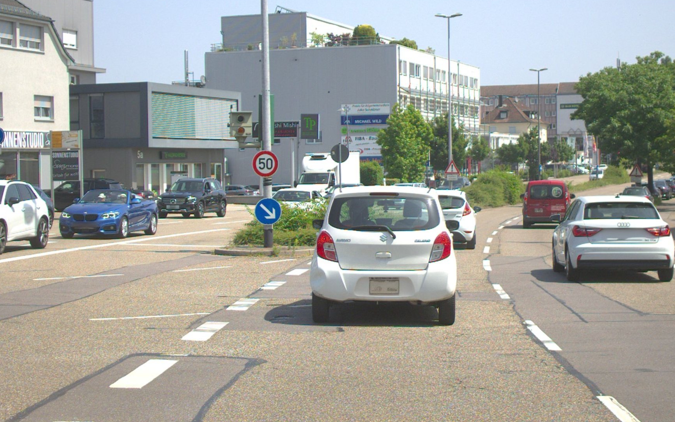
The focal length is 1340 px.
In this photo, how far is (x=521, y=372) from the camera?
1129 cm

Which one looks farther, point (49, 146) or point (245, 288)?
point (49, 146)

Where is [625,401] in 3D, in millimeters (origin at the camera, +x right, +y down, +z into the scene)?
(2088, 1376, 9743)

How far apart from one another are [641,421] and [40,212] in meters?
23.0

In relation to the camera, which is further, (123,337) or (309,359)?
(123,337)

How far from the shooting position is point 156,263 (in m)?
25.7

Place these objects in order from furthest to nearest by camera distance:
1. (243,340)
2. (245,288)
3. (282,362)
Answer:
(245,288)
(243,340)
(282,362)

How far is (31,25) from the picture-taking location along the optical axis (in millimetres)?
66215

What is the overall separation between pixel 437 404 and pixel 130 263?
16.6 m

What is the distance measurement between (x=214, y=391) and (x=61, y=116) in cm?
6122

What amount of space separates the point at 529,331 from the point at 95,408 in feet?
20.8

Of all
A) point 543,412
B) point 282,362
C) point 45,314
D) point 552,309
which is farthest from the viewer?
point 552,309

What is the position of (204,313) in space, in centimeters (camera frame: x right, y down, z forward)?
(-158, 121, 1589)

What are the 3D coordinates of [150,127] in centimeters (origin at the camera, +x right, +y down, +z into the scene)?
(-1077, -479, 7706)

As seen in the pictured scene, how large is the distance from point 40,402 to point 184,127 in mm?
71090

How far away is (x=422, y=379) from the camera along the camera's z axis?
35.2 ft

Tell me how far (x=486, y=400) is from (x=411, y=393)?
0.59 metres

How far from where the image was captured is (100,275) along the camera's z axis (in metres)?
21.9

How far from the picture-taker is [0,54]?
63640mm

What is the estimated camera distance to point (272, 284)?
67.6 feet

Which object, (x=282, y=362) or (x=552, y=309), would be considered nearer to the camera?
(x=282, y=362)

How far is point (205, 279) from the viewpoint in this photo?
2136 centimetres

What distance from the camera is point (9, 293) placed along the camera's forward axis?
1849 cm
